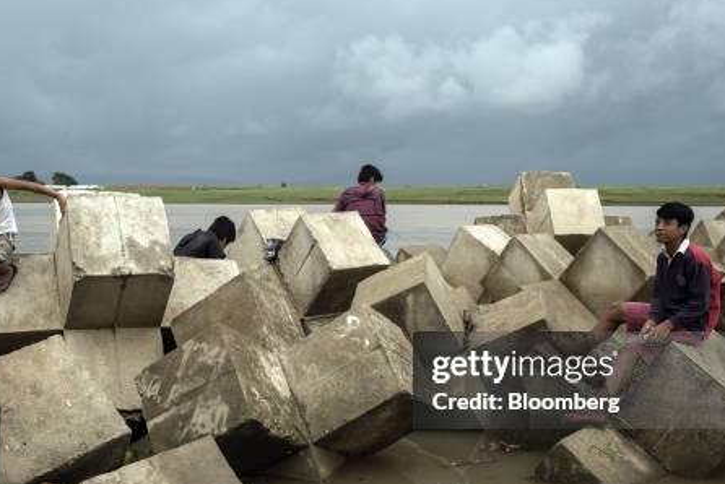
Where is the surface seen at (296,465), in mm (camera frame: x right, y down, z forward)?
(-372, 1265, 4727)

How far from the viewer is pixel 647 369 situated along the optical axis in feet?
17.3

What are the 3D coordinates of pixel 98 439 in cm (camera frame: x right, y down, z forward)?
(-128, 96, 401)

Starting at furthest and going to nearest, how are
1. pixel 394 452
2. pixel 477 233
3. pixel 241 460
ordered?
pixel 477 233 > pixel 394 452 > pixel 241 460

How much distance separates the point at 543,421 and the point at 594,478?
75 centimetres

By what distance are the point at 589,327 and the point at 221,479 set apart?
4056 millimetres

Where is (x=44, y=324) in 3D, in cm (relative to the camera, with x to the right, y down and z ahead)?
(-203, 52, 529)

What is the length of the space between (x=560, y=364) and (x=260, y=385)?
2.35m

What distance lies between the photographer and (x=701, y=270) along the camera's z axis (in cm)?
570

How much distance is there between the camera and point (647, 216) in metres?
39.7

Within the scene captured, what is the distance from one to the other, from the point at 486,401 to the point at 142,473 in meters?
2.81

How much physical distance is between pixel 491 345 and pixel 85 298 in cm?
274

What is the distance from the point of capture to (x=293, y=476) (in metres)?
4.74

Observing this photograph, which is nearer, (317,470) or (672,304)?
(317,470)

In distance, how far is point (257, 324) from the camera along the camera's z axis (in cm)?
510

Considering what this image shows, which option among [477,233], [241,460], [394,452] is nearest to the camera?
[241,460]

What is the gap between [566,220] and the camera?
10.3 m

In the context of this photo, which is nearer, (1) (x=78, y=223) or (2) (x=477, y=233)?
(1) (x=78, y=223)

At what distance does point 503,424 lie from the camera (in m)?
5.55

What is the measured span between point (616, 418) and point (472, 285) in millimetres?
3959

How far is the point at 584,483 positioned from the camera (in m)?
4.78

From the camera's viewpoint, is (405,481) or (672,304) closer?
(405,481)

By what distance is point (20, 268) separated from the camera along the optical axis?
5545 millimetres
